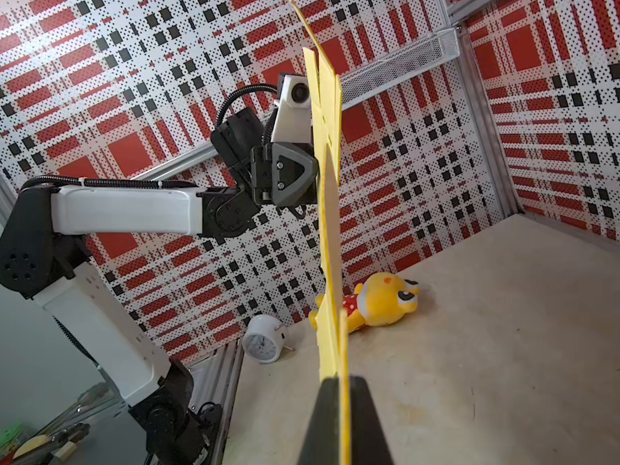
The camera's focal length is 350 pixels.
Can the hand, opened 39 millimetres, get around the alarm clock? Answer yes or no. no
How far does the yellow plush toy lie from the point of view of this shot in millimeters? 623 millimetres
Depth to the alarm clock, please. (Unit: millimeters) 688 millimetres
